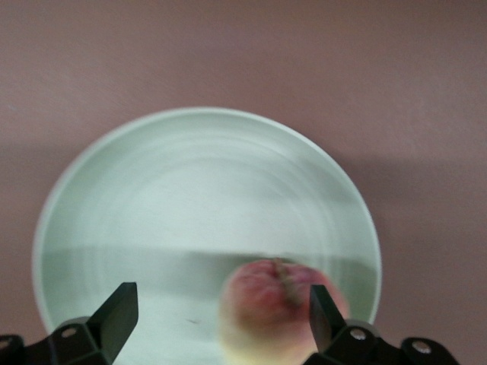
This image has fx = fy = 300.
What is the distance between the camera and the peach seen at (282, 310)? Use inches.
About 6.5 inches.
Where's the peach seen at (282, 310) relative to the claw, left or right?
Right.
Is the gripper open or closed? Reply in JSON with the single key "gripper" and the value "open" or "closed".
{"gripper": "open"}
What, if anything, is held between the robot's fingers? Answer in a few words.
Nothing is being held
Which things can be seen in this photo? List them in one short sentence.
A peach, a pale green plate, a brownish-pink surface and two black gripper fingers are in view.
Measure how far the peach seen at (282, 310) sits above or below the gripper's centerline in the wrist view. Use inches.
Down: 0.5 inches.
